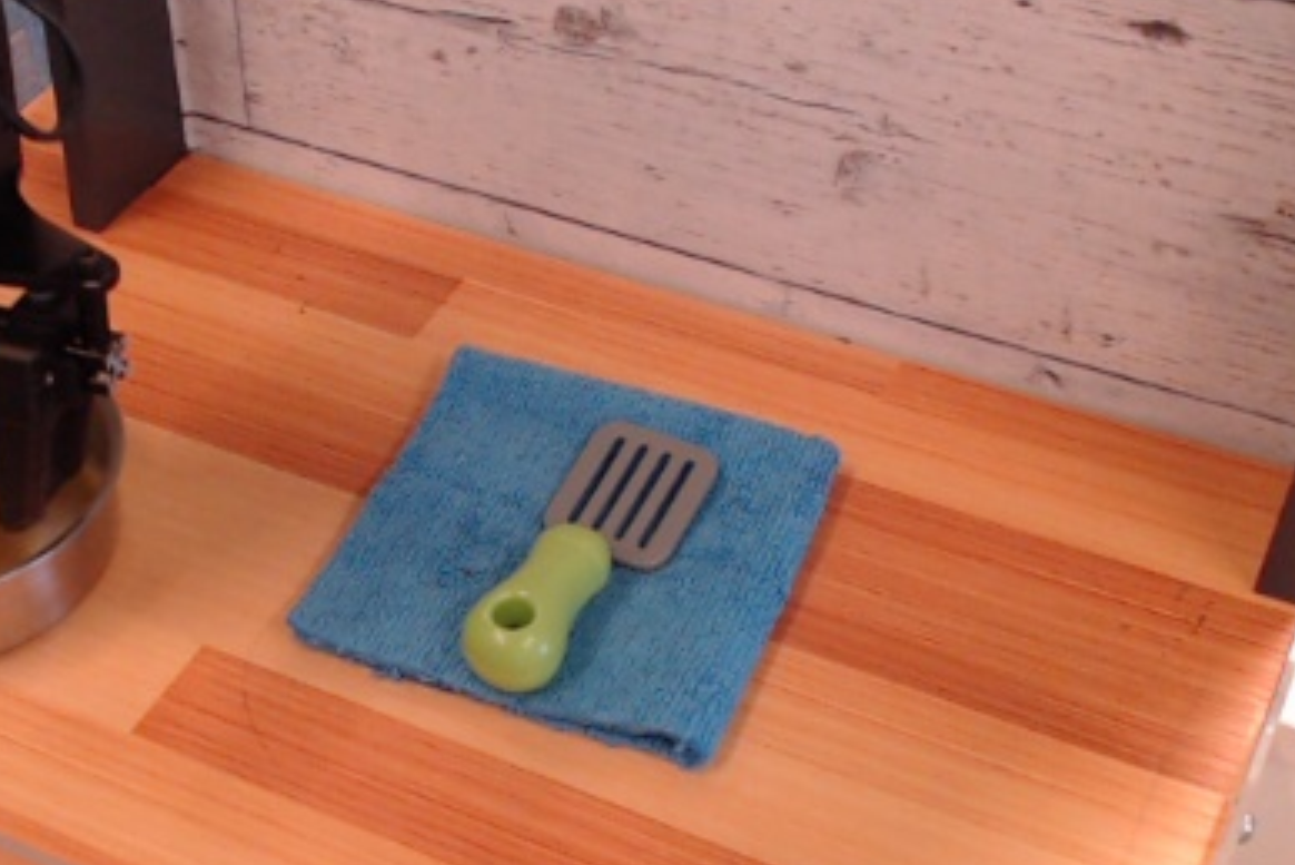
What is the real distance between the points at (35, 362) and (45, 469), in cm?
2.9
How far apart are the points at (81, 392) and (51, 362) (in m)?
0.03
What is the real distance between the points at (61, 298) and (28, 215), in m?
0.02
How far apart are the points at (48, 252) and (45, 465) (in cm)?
4.7
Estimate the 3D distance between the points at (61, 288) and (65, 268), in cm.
1.5
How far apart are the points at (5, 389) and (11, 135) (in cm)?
5.8
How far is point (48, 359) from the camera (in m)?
0.42
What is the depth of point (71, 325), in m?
0.43
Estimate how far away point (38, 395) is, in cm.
42.1
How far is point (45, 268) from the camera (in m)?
0.41
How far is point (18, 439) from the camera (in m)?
0.43
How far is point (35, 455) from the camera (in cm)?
43.2
